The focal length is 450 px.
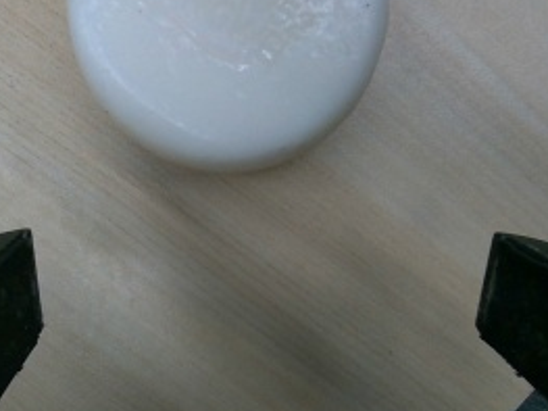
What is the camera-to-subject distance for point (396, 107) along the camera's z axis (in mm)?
123

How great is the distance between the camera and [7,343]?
0.070 m

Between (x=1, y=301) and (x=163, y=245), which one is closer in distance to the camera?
(x=1, y=301)

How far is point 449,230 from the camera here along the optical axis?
12.6 centimetres

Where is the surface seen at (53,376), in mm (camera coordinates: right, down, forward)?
(-64, 50, 122)

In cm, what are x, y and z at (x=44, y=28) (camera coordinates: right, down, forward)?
(-6.1, -4.7, 11.5)

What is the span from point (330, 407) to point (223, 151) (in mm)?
84

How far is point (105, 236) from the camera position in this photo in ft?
0.395

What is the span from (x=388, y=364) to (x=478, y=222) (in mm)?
45

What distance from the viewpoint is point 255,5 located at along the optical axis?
81 millimetres

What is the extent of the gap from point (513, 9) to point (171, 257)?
0.108m

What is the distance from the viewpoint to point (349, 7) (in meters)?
0.083

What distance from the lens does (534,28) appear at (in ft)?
0.405

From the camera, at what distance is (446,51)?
122 millimetres

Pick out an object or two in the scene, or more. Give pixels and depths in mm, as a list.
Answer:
- soap bar [228, 55]: 81 mm
